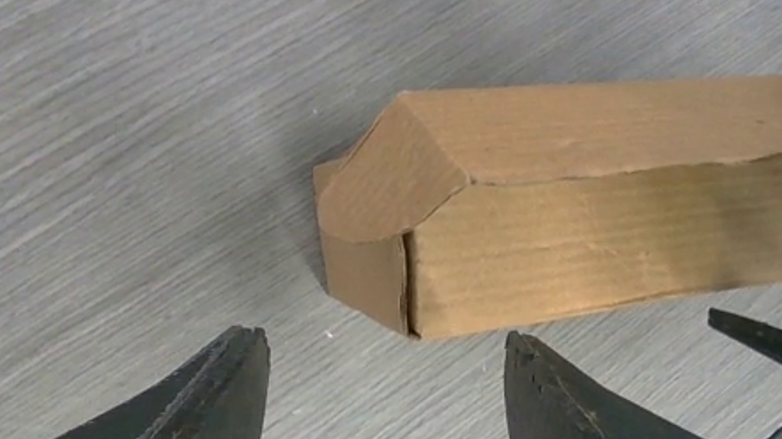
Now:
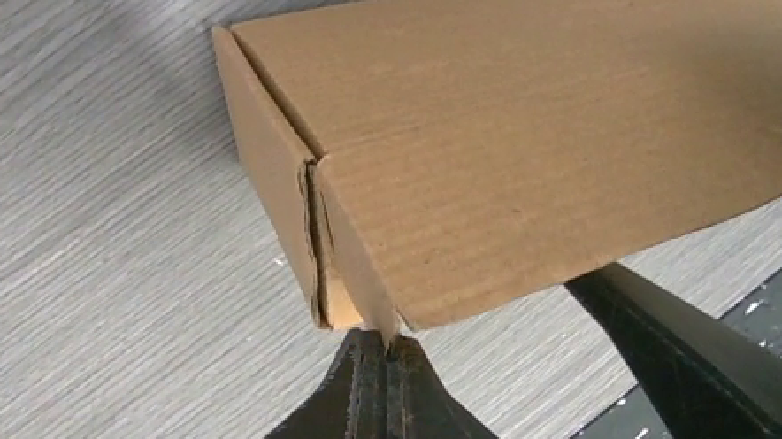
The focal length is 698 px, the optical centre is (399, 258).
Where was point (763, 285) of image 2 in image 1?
out of view
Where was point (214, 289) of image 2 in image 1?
hidden
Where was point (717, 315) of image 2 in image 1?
[767, 434]
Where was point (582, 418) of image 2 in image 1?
out of view
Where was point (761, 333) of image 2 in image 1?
out of view
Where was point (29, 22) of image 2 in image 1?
[132, 96]
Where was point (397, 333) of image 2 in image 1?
on the gripper
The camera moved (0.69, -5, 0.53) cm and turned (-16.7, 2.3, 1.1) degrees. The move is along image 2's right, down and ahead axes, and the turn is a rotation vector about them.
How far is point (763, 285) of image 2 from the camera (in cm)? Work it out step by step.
Same point in image 1: out of view, so can't triangulate
Depth ≈ 37.0 cm
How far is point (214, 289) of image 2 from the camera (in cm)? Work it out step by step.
Same point in image 1: hidden, so can't triangulate
Depth ≈ 25.5 cm
